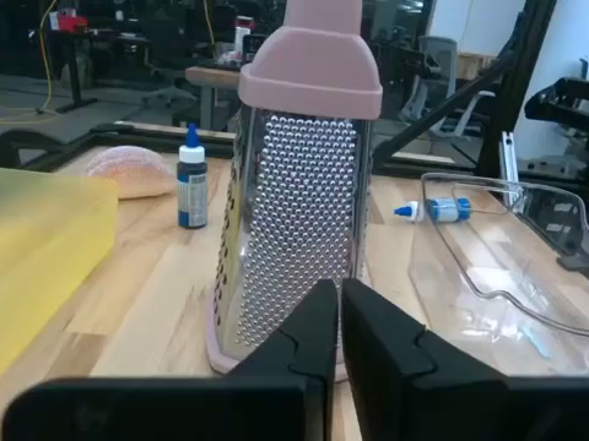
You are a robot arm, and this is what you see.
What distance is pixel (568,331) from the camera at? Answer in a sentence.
The range from the camera to pixel (568,331) is 37.0 cm.

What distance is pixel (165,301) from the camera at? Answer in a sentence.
The range from the camera to pixel (165,301) is 34.9 cm.

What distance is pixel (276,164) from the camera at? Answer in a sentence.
The range from the camera to pixel (276,164) is 22.1 cm.

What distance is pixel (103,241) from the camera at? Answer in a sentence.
The range from the camera to pixel (103,241) is 39.6 cm.

